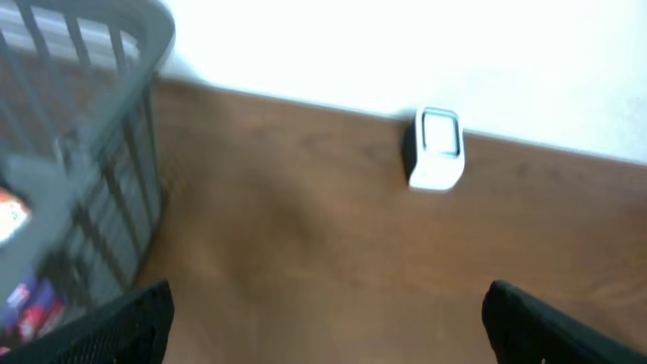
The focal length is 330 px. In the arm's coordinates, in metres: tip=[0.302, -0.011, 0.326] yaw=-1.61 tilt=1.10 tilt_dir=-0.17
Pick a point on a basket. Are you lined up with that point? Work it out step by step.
Basket: at (84, 49)
Spot straight below the gripper: below the picture
Error right in the picture ~ -0.195 m
Error up in the picture ~ 0.241 m
Picture right, in the arm's axes = (cos(yaw), sin(yaw)) = (cos(-1.61), sin(-1.61)) = (-0.039, -0.999)
Picture up, in the arm's axes = (-sin(yaw), cos(yaw)) = (0.999, -0.039)
Move = error right * picture right + error up * picture up = -0.195 * (-0.039, -0.999) + 0.241 * (0.999, -0.039) = (0.248, 0.185) m
New position = tip + move = (0.302, -0.011) + (0.248, 0.185) = (0.550, 0.174) m
Length of the move = sqrt(0.248**2 + 0.185**2) = 0.309 m
Lined up (within 0.02 m)? 0.309 >= 0.02, so no
